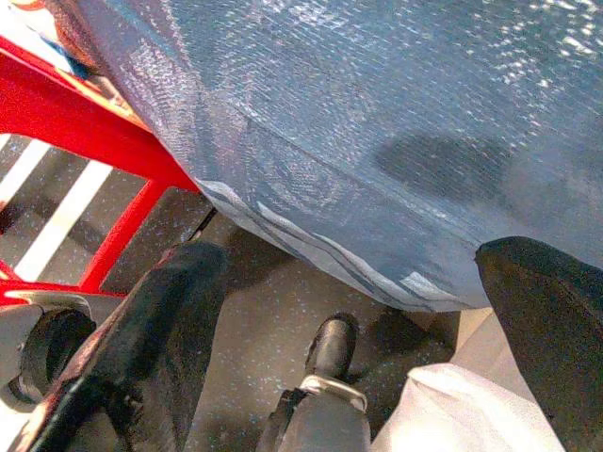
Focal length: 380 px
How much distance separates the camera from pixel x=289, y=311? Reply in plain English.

I'd say 672 mm.

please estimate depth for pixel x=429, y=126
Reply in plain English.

I'd estimate 136 mm.

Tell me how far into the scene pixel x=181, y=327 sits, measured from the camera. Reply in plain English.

It's 68 mm away.

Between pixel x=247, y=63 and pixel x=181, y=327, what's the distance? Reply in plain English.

Around 125 mm.

